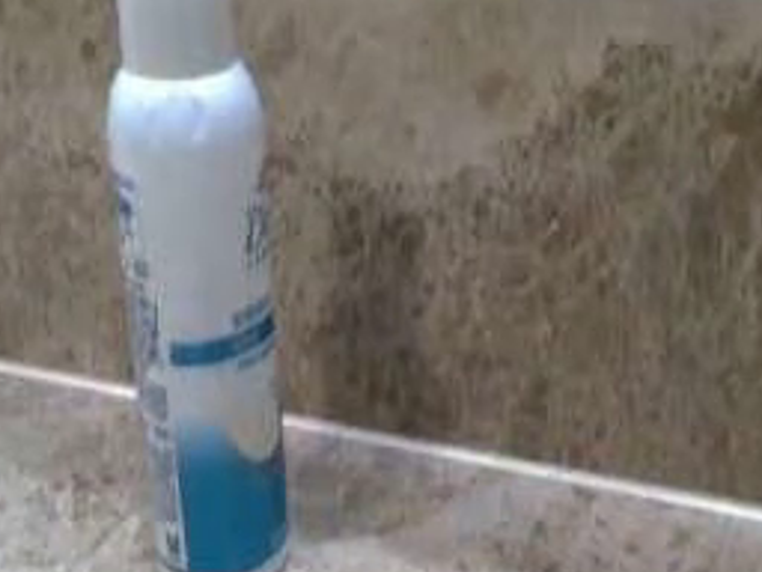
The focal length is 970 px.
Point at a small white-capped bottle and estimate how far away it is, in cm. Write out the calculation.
Pixel: (197, 257)
Endpoints: (124, 255), (269, 245)
Apparent size = √((269 - 124)² + (255 - 245)²) = 145 px
True size ≈ 3.6 cm
Depth = focal length · true size / apparent size = 970 · 3.6 / 145 = 24.1 cm
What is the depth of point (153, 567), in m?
0.29
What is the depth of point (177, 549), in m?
0.27
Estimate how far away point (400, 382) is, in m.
0.33
